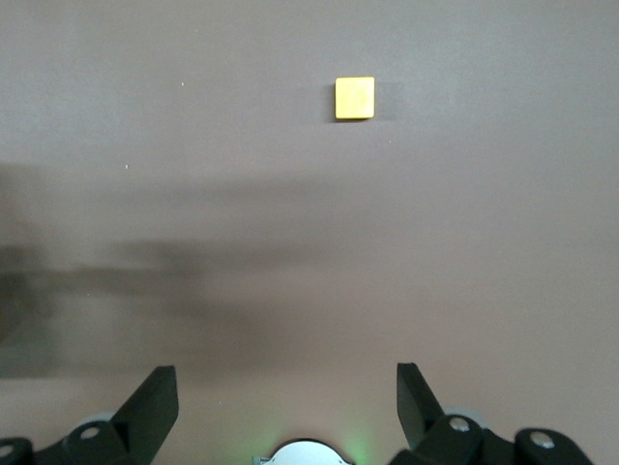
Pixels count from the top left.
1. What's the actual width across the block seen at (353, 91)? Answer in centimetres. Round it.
5
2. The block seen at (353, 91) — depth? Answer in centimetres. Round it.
48
